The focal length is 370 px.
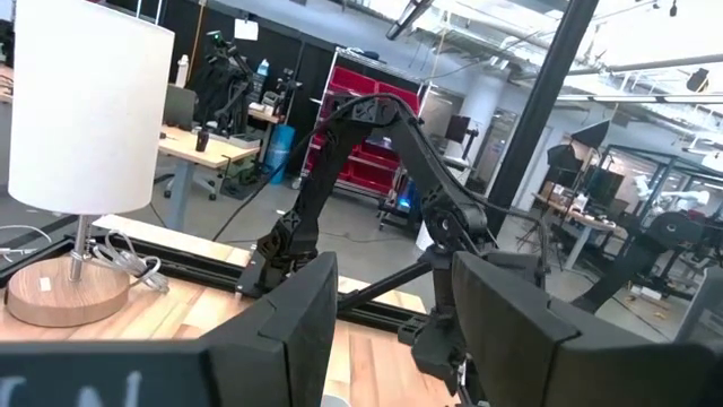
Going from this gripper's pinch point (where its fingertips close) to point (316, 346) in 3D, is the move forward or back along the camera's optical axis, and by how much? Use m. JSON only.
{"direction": "back", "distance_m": 0.032}

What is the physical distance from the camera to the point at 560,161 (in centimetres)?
494.3

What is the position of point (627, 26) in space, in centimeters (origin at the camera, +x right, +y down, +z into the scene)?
(279.7, -191.6, 384.7)

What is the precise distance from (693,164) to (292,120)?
16.408ft

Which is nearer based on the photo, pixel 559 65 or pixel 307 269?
pixel 307 269

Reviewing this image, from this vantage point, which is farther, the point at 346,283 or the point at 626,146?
the point at 626,146

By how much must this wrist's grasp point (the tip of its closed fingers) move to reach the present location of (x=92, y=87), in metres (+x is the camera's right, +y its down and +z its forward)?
(-0.323, -0.156, 0.307)

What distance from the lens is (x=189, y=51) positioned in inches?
148.64

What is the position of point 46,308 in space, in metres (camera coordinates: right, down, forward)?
(-0.420, 0.134, 0.479)

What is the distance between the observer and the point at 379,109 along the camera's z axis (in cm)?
54.2

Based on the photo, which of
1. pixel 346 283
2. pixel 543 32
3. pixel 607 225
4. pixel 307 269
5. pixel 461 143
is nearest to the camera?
pixel 307 269

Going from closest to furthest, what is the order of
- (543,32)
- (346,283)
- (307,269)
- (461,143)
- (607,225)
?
1. (307,269)
2. (346,283)
3. (461,143)
4. (543,32)
5. (607,225)

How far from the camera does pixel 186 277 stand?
68.3cm

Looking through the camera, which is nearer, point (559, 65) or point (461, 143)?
point (559, 65)

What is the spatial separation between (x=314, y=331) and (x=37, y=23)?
1.677 feet

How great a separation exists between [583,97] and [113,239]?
5.545m

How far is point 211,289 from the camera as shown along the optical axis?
683mm

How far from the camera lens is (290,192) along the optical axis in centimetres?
437.7

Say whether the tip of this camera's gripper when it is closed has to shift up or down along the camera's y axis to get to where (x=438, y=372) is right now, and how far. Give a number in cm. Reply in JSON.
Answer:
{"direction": "down", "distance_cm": 17.5}

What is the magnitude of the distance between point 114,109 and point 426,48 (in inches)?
198.42

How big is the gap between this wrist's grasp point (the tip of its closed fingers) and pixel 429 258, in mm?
385

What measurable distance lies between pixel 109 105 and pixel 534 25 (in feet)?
16.865

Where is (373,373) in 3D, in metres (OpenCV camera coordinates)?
(0.015, 0.278, 0.609)

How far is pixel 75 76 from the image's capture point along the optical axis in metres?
0.406

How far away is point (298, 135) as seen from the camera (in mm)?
4329

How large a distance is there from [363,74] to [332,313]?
4.632 meters

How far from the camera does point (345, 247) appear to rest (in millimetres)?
3335
